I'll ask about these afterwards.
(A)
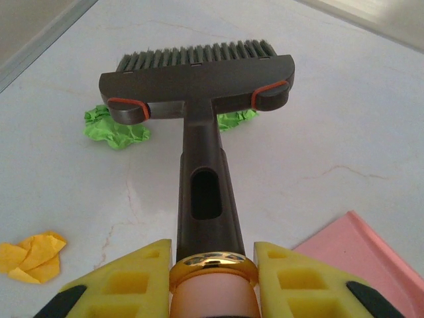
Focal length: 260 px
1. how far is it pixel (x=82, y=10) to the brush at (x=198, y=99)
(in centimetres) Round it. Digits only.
33
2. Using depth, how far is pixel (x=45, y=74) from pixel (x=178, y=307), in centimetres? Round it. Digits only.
34
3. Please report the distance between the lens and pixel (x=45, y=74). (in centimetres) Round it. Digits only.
32
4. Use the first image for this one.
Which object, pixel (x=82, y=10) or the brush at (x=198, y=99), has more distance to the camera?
pixel (x=82, y=10)
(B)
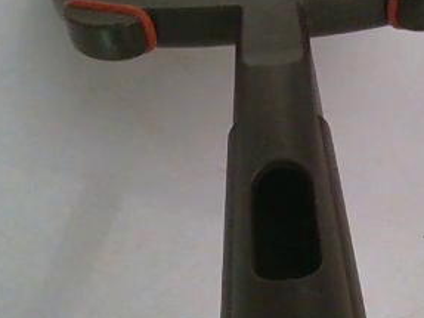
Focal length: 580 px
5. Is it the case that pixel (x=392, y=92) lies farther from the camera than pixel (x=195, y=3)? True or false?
true
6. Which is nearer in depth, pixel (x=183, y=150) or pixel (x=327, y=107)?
pixel (x=183, y=150)
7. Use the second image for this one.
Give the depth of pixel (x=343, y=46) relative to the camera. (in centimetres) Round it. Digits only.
28
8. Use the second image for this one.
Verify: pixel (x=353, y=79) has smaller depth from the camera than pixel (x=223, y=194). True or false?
false
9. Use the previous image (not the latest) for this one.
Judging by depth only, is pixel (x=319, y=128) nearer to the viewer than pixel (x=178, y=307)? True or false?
false
